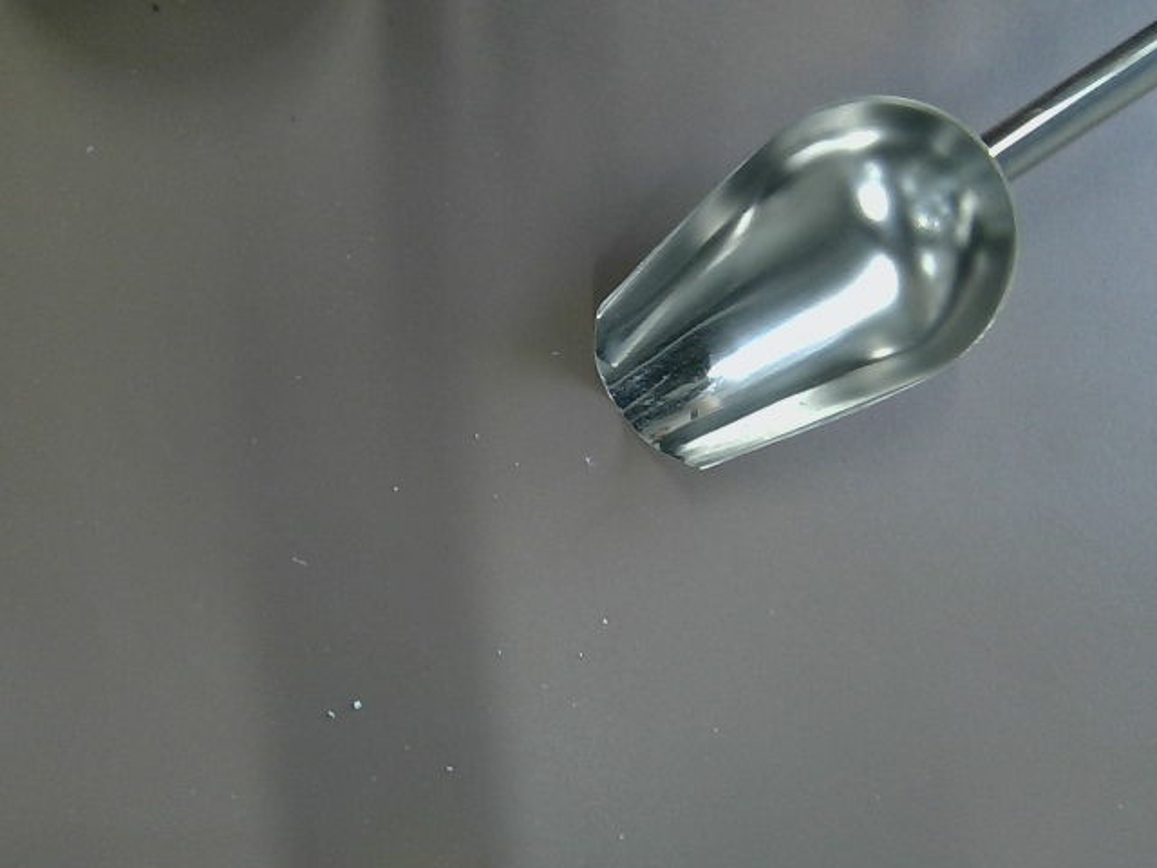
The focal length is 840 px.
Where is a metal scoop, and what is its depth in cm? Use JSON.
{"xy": [814, 333], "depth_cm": 29.5}
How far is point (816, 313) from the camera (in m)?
0.293
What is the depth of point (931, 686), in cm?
32.6
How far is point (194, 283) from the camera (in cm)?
31.8
